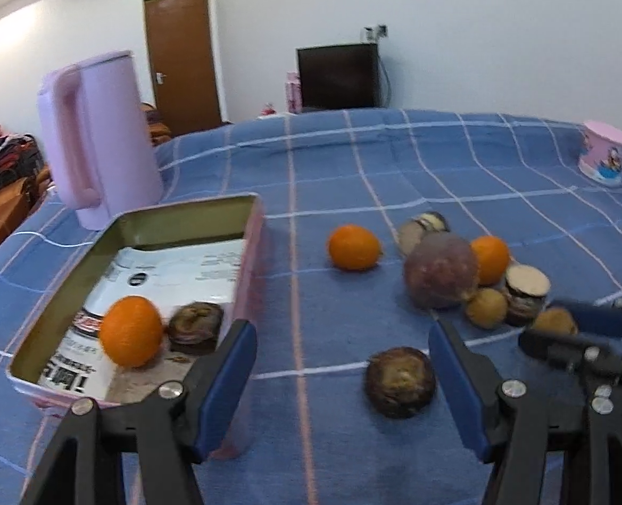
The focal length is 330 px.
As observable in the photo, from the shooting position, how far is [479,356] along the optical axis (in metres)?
0.08

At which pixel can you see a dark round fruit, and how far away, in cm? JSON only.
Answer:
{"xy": [400, 381], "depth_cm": 14.0}

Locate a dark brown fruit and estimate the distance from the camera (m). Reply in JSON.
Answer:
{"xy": [195, 326], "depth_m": 0.183}

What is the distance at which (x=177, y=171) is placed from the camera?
456 millimetres

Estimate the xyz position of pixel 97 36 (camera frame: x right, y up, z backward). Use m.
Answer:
(-2.688, 2.543, -2.659)

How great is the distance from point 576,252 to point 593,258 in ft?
0.06

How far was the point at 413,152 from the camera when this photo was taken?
1.407 feet

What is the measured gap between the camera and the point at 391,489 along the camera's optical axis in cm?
11.4

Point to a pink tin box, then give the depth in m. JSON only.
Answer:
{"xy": [250, 261], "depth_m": 0.205}

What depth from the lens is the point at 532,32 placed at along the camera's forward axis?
2.639 ft

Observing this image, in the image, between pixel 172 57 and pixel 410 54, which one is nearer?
pixel 410 54

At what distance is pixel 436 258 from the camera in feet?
0.60

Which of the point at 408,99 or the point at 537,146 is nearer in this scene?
the point at 537,146

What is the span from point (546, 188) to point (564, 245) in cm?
14.2

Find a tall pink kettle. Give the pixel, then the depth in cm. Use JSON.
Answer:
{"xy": [98, 147], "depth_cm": 31.1}

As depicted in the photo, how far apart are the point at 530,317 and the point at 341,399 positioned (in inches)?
5.04

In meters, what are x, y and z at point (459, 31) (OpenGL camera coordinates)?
(0.638, 0.980, -1.083)

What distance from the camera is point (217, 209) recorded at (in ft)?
0.91

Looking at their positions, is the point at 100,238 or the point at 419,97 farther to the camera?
the point at 419,97

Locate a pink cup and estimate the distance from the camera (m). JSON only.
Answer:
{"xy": [606, 152], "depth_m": 0.322}

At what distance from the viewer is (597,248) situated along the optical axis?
0.22 metres

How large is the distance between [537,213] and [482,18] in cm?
123.6
